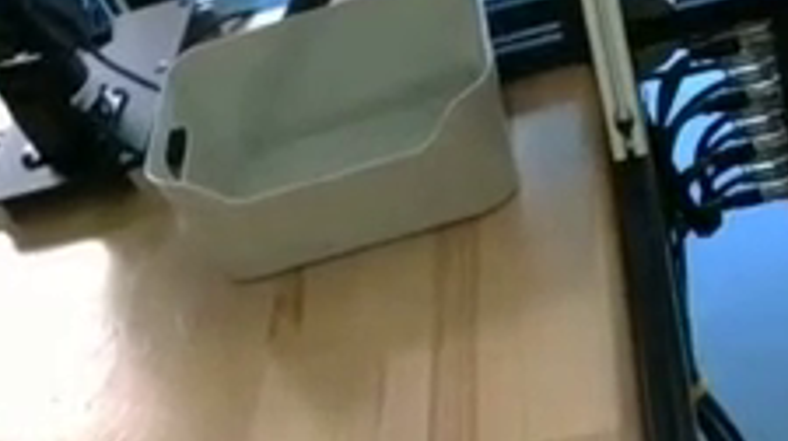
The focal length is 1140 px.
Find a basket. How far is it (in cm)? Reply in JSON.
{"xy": [337, 120], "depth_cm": 71.1}
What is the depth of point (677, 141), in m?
0.747
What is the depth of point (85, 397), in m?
0.624
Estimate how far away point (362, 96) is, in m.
0.704
